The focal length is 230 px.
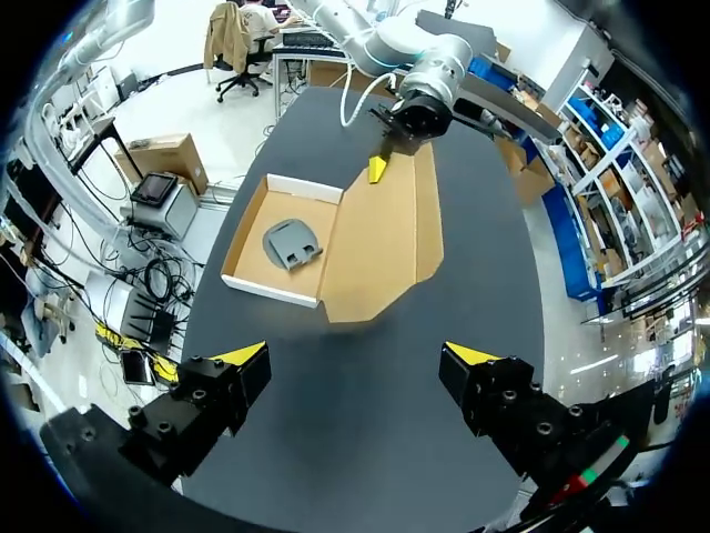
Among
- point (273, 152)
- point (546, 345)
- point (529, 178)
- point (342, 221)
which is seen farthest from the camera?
point (529, 178)

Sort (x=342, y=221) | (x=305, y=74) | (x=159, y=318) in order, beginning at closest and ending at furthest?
1. (x=342, y=221)
2. (x=159, y=318)
3. (x=305, y=74)

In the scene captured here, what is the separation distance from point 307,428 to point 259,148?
1.73 metres

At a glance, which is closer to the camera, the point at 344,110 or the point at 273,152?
the point at 273,152

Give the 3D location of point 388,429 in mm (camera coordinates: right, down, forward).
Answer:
(46, 240, 285)

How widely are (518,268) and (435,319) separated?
0.895 ft

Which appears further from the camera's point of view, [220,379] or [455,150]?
[455,150]

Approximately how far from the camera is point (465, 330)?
0.37m

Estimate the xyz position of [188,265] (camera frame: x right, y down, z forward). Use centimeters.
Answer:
(-82.8, -0.6, 92.6)

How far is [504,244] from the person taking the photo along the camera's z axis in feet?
1.53

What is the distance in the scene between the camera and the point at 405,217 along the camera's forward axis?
0.26m

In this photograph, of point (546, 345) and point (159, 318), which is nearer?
point (159, 318)

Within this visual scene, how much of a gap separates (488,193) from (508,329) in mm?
353

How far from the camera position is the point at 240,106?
1.65 m

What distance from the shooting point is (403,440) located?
0.28 metres

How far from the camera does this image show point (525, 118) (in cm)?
134.5

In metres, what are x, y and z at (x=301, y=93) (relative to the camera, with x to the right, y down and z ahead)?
(-0.176, -0.541, 0.569)

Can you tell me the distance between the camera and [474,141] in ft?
2.08

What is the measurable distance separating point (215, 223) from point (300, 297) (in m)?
1.04

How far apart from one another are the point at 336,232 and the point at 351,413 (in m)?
0.28

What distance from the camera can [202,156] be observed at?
1.33 m

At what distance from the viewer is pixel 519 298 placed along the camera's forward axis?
0.42 m

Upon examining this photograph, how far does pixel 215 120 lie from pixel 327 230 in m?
2.10
